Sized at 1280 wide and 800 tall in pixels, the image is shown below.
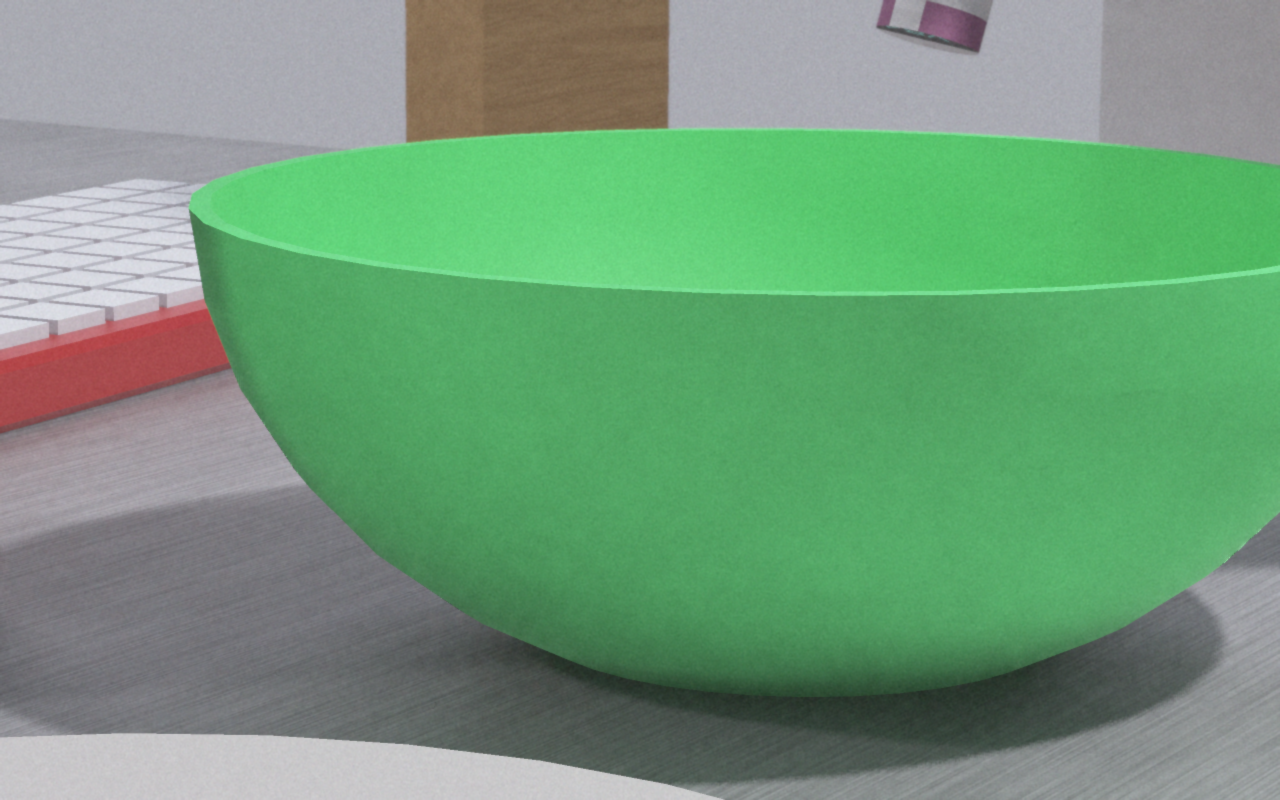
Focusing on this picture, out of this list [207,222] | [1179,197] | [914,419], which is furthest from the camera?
[1179,197]

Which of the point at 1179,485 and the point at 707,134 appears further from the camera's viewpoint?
the point at 707,134

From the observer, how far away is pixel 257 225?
558 millimetres

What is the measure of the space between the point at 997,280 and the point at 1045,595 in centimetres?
13.7

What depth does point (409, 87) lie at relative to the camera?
3.412m

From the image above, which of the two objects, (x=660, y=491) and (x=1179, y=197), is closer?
(x=660, y=491)

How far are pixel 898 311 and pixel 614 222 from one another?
173 mm

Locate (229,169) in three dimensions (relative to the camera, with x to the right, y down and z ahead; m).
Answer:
(-0.123, -0.069, 1.082)

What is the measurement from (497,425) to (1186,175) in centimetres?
17.1

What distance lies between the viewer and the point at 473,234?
603 mm

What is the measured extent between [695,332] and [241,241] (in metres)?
0.075

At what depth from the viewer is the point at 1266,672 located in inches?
20.63

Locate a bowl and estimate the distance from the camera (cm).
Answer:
(768, 412), 45.3 cm

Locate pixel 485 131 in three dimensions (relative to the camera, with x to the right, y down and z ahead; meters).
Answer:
(-0.145, -0.252, 3.377)

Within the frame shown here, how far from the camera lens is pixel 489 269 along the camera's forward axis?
60.4cm

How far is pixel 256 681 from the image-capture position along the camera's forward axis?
1.690 ft

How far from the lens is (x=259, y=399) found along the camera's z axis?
0.508m

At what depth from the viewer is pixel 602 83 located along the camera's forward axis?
139.41 inches
